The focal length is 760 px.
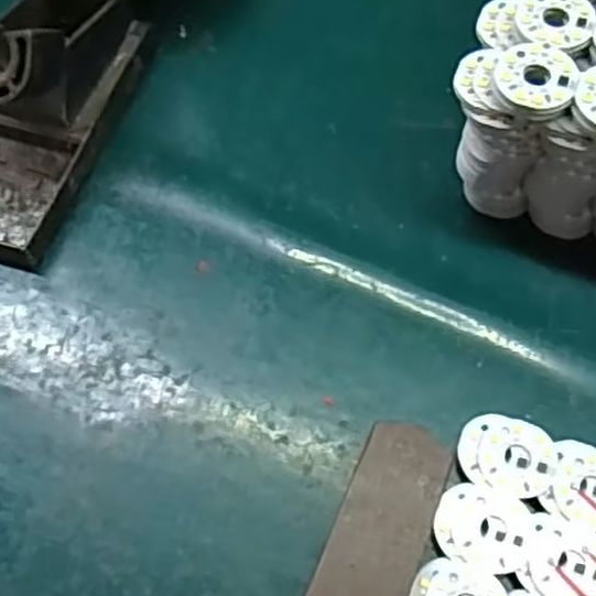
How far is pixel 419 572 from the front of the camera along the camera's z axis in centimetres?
28.6

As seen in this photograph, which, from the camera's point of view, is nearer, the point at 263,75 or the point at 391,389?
the point at 391,389

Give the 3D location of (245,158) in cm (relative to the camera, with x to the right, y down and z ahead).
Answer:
(-2.6, -7.0, 38.1)

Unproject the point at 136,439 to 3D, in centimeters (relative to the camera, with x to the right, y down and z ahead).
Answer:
(-6.8, 6.0, 32.0)

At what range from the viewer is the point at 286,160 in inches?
14.95

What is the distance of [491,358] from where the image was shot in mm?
329

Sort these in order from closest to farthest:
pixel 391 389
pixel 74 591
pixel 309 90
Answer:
1. pixel 74 591
2. pixel 391 389
3. pixel 309 90

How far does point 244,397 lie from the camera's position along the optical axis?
1.070ft

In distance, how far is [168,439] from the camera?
32.0 cm

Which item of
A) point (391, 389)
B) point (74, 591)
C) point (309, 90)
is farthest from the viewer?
point (309, 90)

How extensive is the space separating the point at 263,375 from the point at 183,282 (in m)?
0.060

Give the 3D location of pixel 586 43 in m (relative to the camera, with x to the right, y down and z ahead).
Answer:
(0.112, -0.099, 0.292)

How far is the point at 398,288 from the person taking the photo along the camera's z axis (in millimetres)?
346

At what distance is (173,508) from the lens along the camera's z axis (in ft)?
1.007

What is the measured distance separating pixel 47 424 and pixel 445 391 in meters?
0.171

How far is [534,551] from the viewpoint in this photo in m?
0.285

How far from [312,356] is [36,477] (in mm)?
126

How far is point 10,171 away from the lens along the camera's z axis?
38.2 centimetres

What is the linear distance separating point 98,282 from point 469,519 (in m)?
0.196

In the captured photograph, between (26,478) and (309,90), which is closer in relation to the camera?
(26,478)

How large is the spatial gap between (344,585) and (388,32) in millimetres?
294

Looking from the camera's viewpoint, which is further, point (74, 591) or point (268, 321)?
point (268, 321)

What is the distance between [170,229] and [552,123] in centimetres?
18.0
